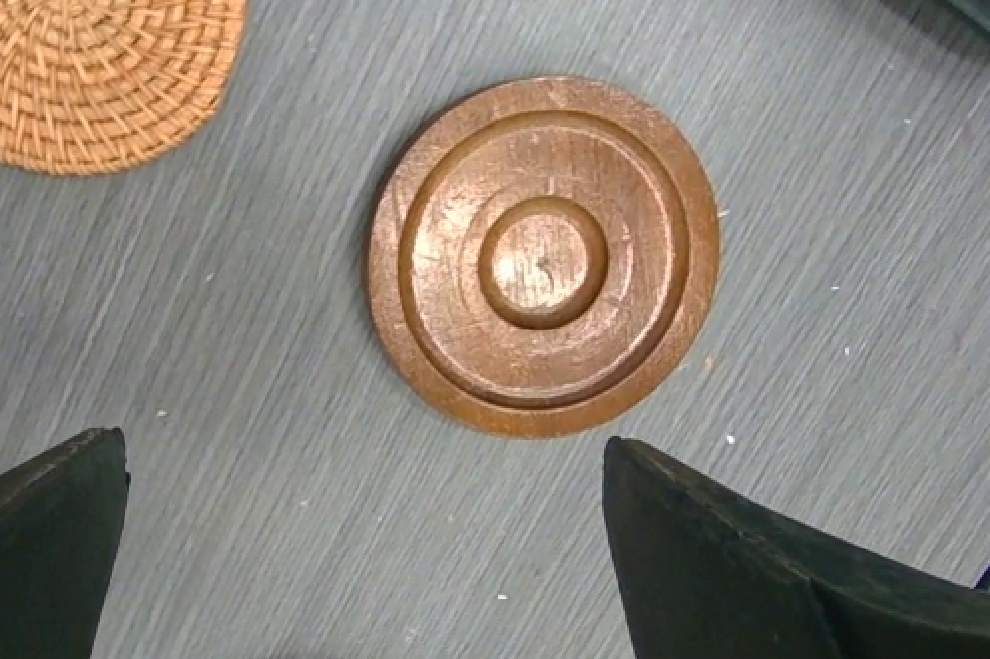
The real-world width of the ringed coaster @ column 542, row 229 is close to 10.9 cm.
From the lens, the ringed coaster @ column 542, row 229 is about 25.7 cm away.
